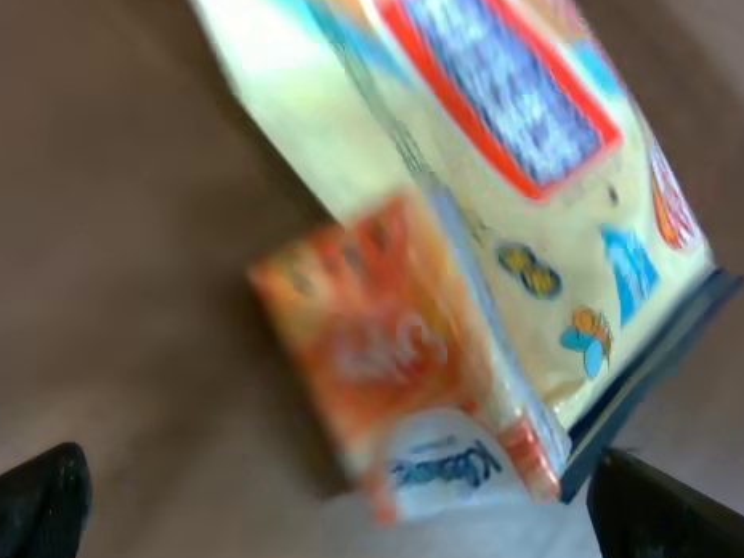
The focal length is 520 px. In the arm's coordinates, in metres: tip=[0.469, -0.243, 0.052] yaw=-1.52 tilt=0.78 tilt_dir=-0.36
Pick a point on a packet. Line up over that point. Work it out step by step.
Packet: pixel (446, 432)
Spot straight below the gripper: (262, 454)
Gap right in the image: about 0.030 m
Gap up in the image: about 0.007 m
Image right, in the arm's axes = (cos(yaw), sin(yaw)) = (cos(-1.52), sin(-1.52)) = (0.051, -0.999)
Image up, in the arm's axes = (-sin(yaw), cos(yaw)) = (0.999, 0.051)
Move = gap right * image right + gap up * image up = 0.030 * (0.051, -0.999) + 0.007 * (0.999, 0.051) = (0.009, -0.030) m
Goal = tip + move = (0.469, -0.243) + (0.009, -0.030) = (0.478, -0.273) m
Length of the move = sqrt(0.009^2 + (-0.030)^2) = 0.031 m
Lined up before moving (within 0.02 m)? 0.031 >= 0.02, so no
